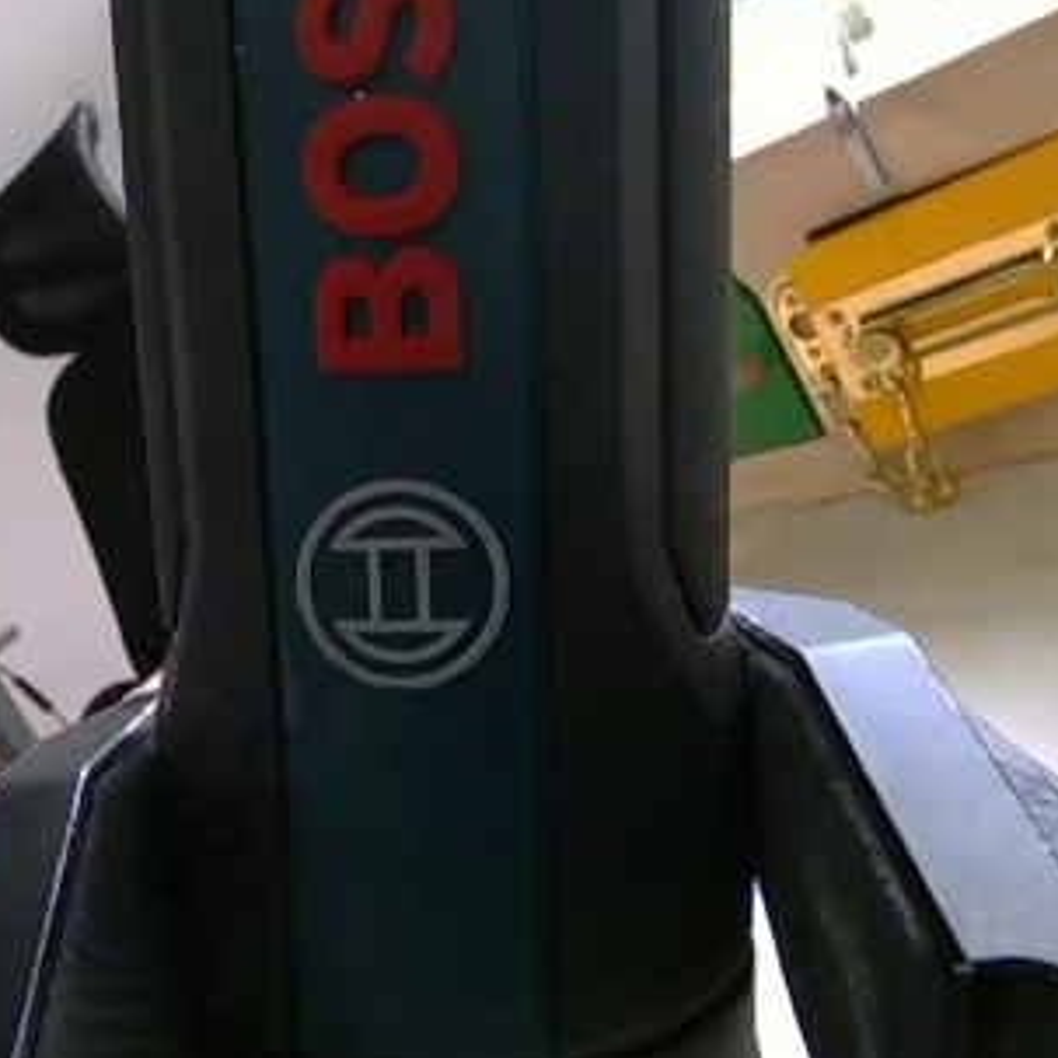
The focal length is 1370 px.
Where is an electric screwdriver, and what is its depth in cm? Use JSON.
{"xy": [420, 29], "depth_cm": 6.4}
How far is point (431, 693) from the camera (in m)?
0.07
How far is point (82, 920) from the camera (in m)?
0.07
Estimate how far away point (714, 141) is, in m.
0.07
